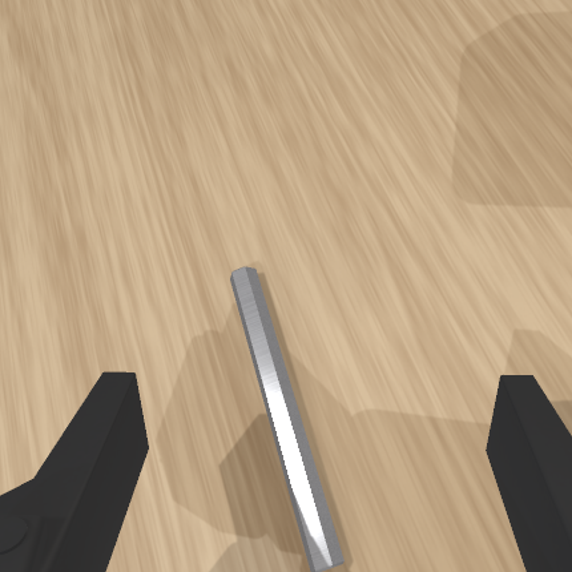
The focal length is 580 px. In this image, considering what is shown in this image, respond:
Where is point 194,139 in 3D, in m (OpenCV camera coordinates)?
(-0.025, -0.041, 0.162)

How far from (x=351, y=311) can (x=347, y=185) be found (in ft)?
0.11

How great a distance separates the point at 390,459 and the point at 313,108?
0.301 feet

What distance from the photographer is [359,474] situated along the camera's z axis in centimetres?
11.8

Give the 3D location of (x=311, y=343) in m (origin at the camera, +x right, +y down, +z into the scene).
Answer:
(0.006, 0.013, 0.130)

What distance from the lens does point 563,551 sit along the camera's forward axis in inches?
2.79

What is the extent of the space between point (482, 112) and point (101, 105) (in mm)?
112

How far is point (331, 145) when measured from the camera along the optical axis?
14.8 cm

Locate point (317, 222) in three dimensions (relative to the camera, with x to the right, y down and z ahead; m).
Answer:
(0.008, -0.016, 0.141)

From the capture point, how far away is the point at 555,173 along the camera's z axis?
0.419 feet

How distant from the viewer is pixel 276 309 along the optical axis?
13.6cm

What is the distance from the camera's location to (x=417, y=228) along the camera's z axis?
0.13 m

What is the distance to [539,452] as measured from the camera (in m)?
0.08

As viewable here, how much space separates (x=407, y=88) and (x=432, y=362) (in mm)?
73

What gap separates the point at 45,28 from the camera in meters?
0.20

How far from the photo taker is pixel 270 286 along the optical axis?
0.14 metres
